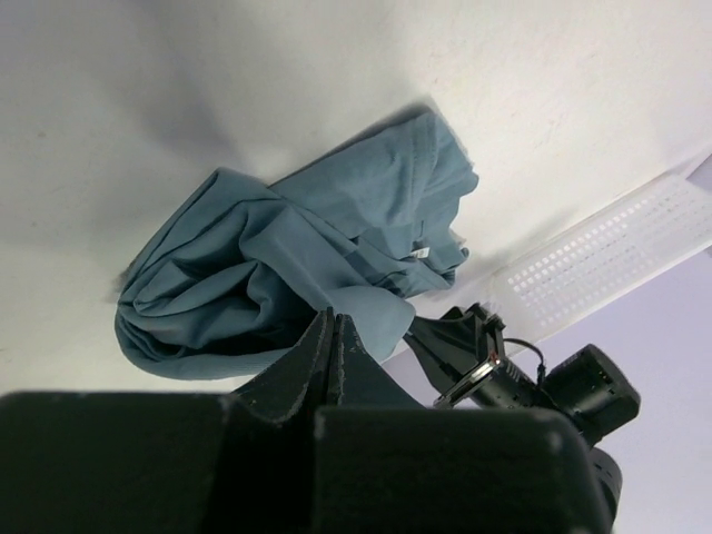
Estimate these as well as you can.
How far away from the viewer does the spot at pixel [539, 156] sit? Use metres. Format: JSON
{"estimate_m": 0.308}
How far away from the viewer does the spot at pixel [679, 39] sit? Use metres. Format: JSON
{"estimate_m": 0.255}
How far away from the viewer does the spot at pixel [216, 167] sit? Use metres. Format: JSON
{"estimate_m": 0.165}
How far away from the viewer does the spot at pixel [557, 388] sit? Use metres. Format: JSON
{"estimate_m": 0.413}
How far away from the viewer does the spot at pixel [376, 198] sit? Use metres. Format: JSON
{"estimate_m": 0.222}
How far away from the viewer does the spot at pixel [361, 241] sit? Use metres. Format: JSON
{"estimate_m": 0.255}
